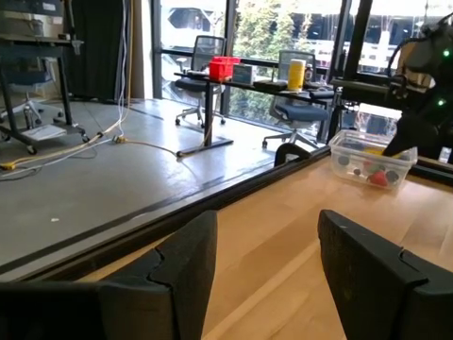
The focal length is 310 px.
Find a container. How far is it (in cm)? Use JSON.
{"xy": [359, 163], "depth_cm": 60.1}
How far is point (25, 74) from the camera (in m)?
3.22
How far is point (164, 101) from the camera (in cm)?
509.2
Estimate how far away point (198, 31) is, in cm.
427.5
